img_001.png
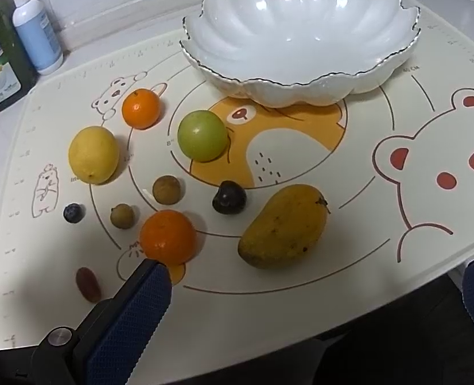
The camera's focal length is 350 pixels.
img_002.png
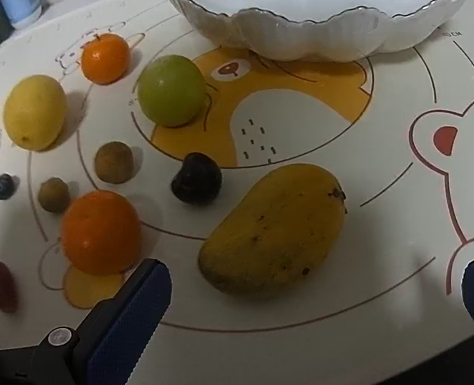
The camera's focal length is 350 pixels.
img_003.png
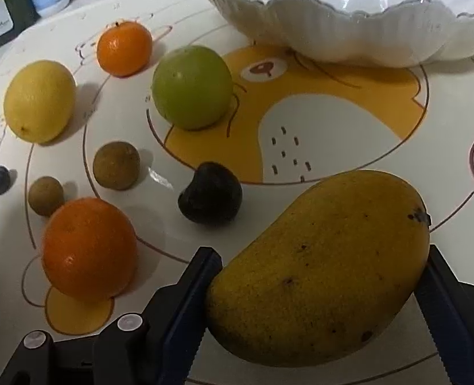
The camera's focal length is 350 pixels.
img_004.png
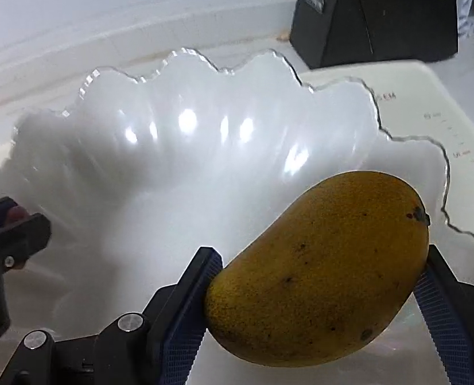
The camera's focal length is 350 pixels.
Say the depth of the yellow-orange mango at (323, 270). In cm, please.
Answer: Approx. 8.8 cm
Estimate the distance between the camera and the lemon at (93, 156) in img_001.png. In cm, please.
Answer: Approx. 32.4 cm
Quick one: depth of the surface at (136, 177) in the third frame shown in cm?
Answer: Approx. 18.9 cm
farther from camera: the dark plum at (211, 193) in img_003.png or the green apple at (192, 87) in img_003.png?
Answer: The green apple
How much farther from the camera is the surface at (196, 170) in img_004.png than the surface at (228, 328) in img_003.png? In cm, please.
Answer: 14.5 cm
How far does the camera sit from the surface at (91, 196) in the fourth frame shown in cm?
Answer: Approx. 23.5 cm
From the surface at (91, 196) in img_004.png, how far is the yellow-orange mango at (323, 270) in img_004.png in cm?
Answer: Approx. 19.4 cm
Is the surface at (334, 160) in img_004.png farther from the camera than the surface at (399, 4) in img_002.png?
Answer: Nope
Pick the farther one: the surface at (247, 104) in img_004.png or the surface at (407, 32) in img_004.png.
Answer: The surface at (407, 32) in img_004.png
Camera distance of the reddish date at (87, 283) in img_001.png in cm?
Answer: Approx. 27.7 cm
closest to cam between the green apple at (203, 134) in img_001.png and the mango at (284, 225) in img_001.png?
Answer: The mango
